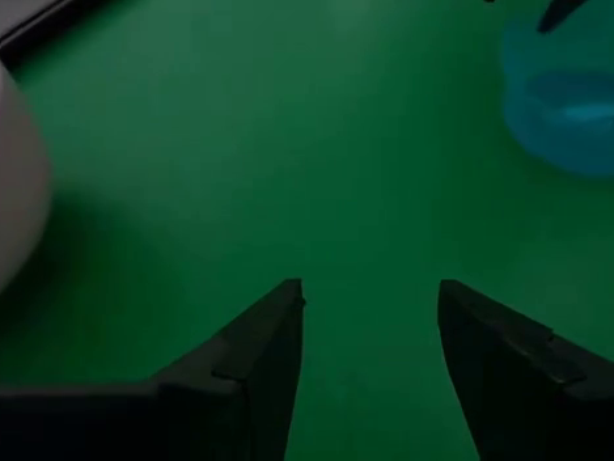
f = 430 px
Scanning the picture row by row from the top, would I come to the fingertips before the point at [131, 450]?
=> Yes.
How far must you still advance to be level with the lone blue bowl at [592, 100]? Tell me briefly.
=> About 0.188 m, forward only.
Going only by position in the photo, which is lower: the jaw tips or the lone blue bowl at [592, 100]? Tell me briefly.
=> In the photo, the jaw tips appear lower than the lone blue bowl at [592, 100].
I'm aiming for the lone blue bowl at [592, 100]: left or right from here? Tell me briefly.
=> Right, that's it.
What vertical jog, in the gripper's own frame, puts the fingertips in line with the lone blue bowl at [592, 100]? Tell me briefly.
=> Around 0.041 m up, I think.
